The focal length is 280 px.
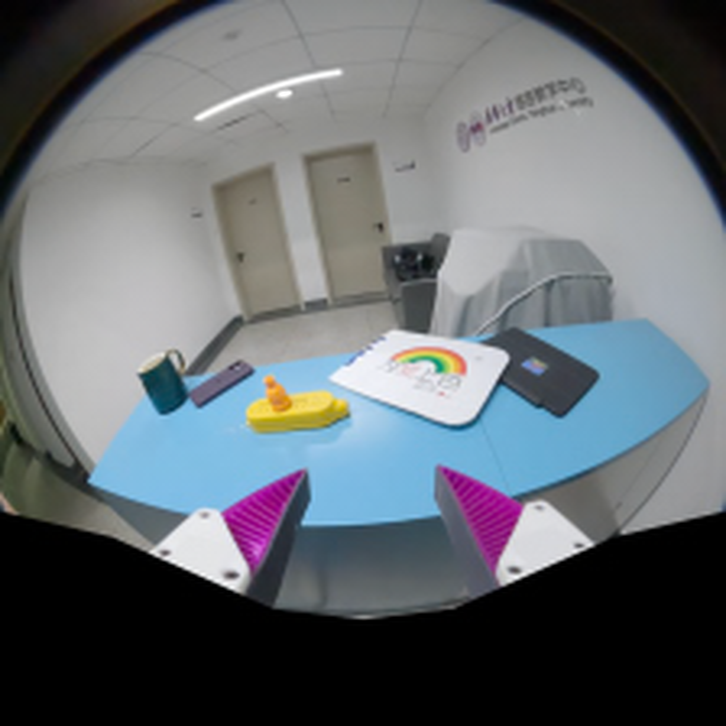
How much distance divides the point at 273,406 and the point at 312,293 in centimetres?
338.3

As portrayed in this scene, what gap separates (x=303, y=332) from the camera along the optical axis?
10.071 ft

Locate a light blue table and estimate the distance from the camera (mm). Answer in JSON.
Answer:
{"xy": [390, 455], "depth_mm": 365}

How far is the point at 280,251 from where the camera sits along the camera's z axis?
345.4 centimetres

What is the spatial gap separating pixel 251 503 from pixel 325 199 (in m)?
3.714

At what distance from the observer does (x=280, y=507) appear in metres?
0.113

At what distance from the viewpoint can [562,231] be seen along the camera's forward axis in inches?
40.53

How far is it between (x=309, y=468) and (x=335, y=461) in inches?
1.46

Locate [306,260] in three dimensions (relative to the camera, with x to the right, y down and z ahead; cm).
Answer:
(-72.9, -129.1, 341.2)

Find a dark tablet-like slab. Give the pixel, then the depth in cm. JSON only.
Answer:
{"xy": [536, 371], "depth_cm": 44.3}

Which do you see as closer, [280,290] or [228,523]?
[228,523]

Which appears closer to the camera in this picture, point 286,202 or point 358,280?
point 286,202

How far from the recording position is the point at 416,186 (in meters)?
2.958

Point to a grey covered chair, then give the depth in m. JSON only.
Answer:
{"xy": [520, 283], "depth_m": 0.740}

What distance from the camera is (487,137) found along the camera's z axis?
1.351 m

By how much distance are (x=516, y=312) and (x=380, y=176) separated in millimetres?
3004

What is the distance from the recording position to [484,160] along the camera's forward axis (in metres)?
1.548

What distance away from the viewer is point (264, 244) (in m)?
3.403

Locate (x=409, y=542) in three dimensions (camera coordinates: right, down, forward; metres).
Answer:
(0.129, 0.502, 0.664)

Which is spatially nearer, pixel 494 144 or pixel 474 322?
pixel 474 322
